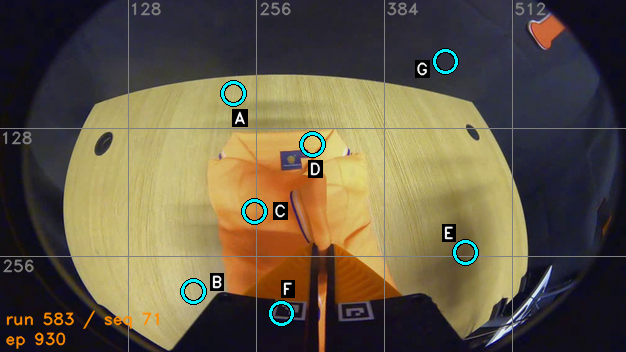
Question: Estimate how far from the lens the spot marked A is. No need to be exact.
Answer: 324 millimetres

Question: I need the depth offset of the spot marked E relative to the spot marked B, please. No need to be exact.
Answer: 64 millimetres

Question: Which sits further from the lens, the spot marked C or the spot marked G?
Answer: the spot marked G

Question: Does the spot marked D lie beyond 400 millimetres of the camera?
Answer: no

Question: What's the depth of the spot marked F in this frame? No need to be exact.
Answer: 67 millimetres

